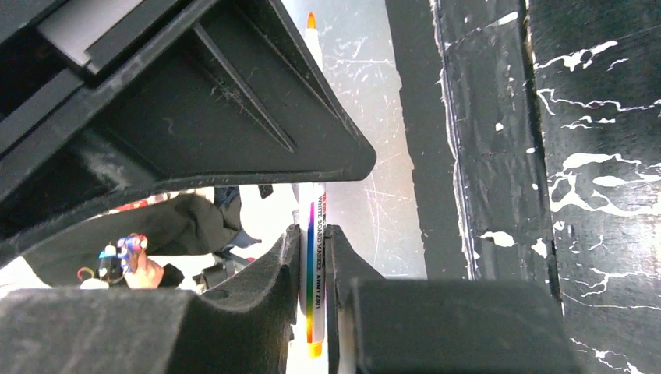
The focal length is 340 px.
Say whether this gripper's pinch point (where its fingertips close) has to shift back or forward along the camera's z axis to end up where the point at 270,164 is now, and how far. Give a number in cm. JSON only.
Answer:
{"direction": "back", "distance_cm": 3.7}

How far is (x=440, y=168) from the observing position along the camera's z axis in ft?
1.016

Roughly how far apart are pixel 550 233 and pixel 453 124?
0.114 m

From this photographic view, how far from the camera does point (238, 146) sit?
0.350ft

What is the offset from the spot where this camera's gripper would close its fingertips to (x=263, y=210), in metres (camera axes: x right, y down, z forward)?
(-0.132, 0.024, 0.553)

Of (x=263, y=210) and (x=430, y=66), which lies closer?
(x=430, y=66)

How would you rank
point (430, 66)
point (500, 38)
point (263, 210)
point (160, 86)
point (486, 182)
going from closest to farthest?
point (160, 86) < point (500, 38) < point (486, 182) < point (430, 66) < point (263, 210)

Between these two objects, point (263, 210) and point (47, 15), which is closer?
point (47, 15)

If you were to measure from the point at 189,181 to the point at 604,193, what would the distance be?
0.240 m

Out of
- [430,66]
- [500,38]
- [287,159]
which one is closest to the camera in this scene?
[287,159]

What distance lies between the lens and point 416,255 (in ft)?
1.166

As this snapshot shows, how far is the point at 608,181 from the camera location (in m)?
0.207

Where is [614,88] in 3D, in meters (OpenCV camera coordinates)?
(0.166, -0.060, 0.196)

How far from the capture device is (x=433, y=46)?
11.52 inches

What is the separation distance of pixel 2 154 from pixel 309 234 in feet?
0.285

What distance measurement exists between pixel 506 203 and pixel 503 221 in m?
0.015

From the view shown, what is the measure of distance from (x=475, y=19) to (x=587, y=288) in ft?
0.911

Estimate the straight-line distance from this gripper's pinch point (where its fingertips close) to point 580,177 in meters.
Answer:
0.186

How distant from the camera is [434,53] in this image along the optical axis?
29.3cm

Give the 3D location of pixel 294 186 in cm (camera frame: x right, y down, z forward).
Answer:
(-6.1, -0.7, 56.3)

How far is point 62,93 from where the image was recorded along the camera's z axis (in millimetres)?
70

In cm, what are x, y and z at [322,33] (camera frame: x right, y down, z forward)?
(-1.1, -19.8, 42.6)

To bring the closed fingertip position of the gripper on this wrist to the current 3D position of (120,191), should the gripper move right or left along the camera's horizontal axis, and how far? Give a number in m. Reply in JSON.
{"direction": "left", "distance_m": 0.043}

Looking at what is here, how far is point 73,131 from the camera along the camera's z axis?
7.2cm

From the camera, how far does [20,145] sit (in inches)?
2.68

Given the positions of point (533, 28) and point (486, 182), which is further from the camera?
point (486, 182)

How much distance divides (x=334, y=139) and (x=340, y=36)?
1.050 ft
